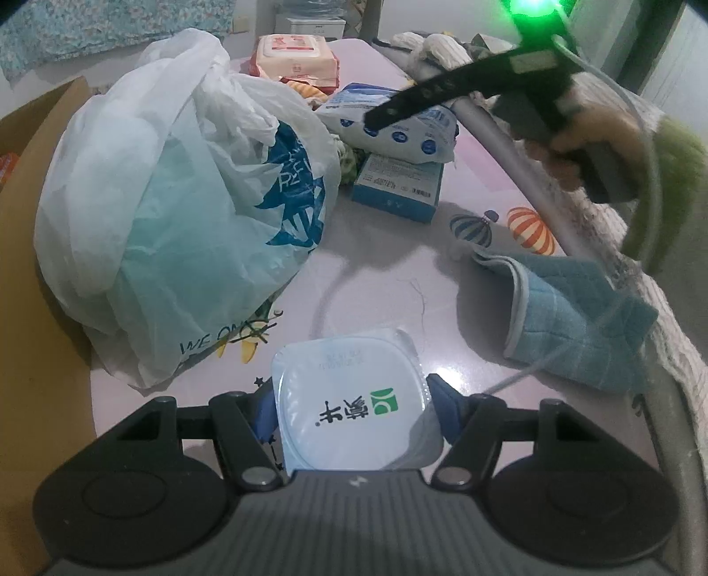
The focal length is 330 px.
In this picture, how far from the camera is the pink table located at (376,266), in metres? 0.239 m
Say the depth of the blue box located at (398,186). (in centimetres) 25.7 cm
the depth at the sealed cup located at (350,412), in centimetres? 12.0 cm
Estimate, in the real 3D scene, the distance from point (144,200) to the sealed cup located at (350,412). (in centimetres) 11.9 cm
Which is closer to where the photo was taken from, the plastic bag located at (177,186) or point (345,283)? the plastic bag located at (177,186)
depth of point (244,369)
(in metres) 0.186 m
